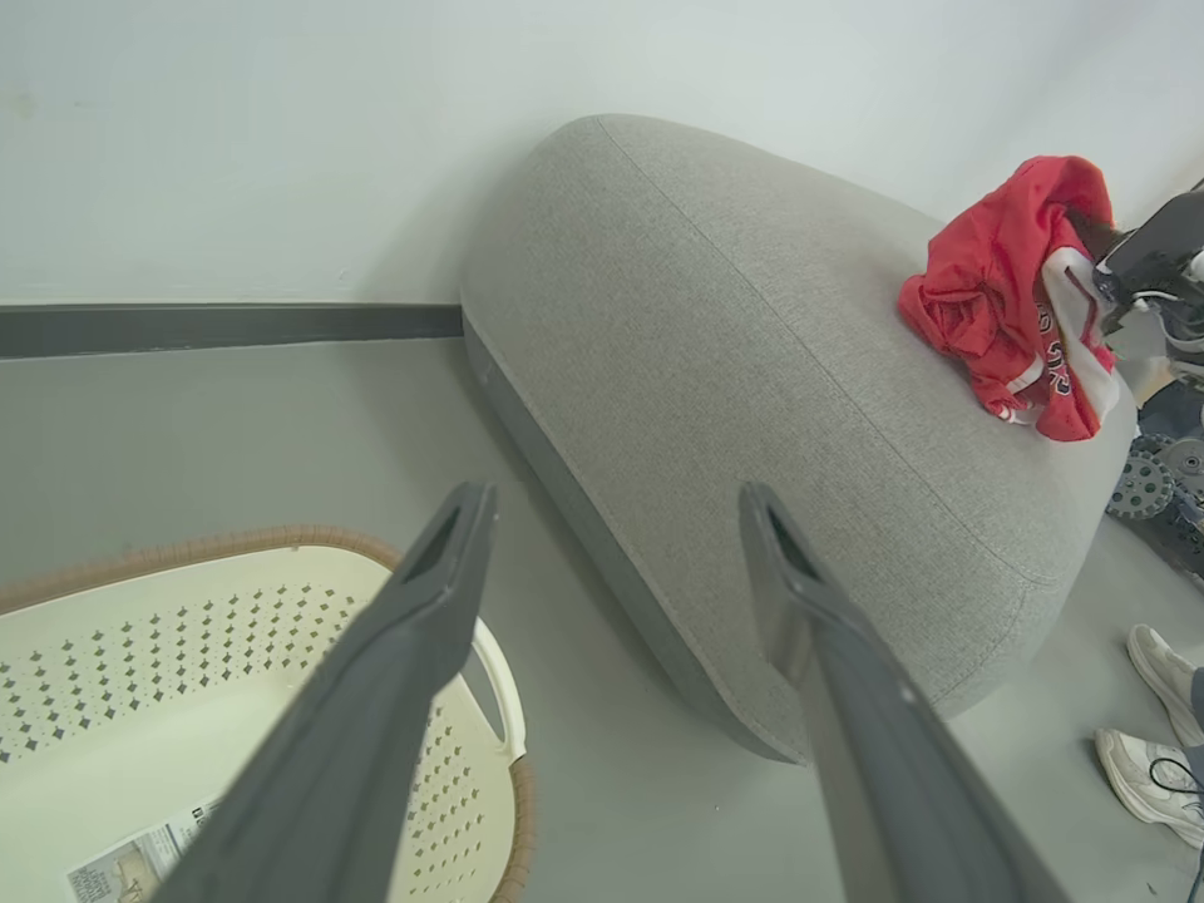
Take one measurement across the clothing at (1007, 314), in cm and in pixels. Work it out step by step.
Real size ~ 16.1 cm
Opposite edges: (1002, 186), (1012, 420)
Size in pixels = sqrt((1012 - 1002)**2 + (420 - 186)**2) = 234 px
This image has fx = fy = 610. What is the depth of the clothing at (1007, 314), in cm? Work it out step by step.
Depth = focal length * real size / size in pixels = 610 * 16.1 / 234 = 42.0 cm
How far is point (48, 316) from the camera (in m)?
0.443
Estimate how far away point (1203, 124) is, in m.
1.279
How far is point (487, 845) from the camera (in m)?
0.329
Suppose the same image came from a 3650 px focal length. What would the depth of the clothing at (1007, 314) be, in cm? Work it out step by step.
Depth = focal length * real size / size in pixels = 3650 * 16.1 / 234 = 251.1 cm
